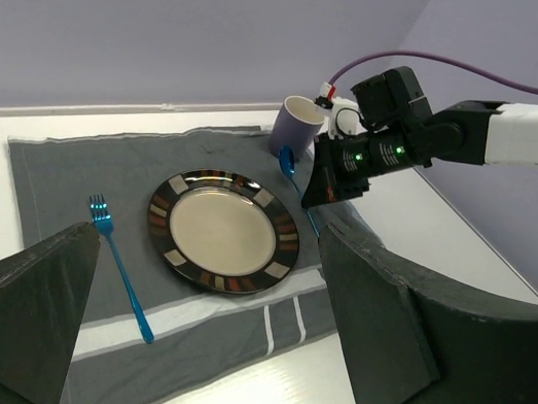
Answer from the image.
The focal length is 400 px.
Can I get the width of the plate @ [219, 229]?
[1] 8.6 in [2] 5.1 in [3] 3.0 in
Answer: [1] 8.6 in
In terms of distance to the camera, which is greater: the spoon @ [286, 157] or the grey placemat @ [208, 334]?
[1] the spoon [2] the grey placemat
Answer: [1] the spoon
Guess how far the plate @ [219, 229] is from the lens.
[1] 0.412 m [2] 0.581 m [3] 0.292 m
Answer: [2] 0.581 m
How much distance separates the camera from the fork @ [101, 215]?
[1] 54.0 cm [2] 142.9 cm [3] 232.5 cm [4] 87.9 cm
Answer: [1] 54.0 cm
